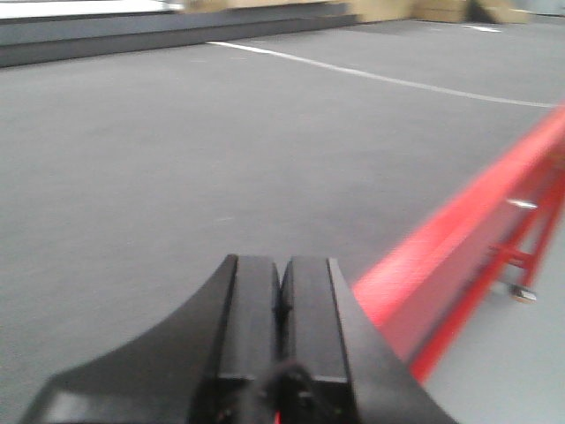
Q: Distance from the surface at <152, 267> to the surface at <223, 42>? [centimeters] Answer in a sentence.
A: Going straight from the surface at <223, 42> to the surface at <152, 267> covers 108.1 cm.
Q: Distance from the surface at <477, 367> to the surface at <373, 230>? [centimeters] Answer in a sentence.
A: Going straight from the surface at <373, 230> to the surface at <477, 367> covers 108.2 cm.
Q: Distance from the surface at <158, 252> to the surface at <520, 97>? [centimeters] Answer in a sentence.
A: Going straight from the surface at <520, 97> to the surface at <158, 252> covers 79.6 cm.
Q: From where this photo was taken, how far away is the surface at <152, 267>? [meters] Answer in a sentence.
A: From where the picture was taken, the surface at <152, 267> is about 0.333 m away.
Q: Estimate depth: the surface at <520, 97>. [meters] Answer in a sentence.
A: The surface at <520, 97> lies at roughly 0.852 m from the camera.
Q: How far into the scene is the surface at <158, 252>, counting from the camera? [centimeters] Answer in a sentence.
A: The surface at <158, 252> has a depth from the camera of 35.0 cm.
